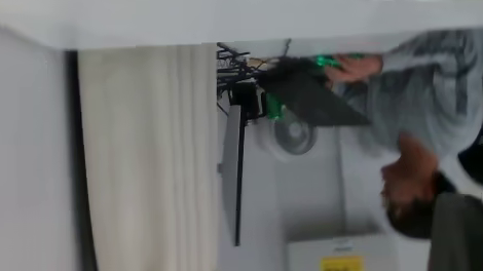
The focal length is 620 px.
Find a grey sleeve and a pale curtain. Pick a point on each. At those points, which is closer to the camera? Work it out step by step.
Grey sleeve: pixel (421, 94), depth ≈ 187.6 cm
Pale curtain: pixel (149, 176), depth ≈ 80.8 cm
Comparison: 80.8 < 187.6
Closer to the camera: pale curtain
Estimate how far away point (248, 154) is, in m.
3.062
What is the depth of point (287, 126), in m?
3.008
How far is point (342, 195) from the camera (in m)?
3.035
